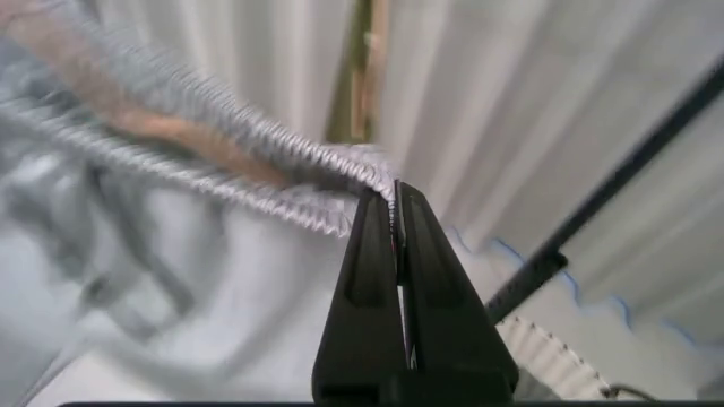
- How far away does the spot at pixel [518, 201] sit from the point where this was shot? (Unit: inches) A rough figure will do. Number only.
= 47
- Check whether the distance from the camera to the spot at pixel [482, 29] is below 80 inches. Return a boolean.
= true
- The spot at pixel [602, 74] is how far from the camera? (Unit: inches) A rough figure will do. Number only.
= 33
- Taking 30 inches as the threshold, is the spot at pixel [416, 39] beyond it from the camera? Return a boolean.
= true
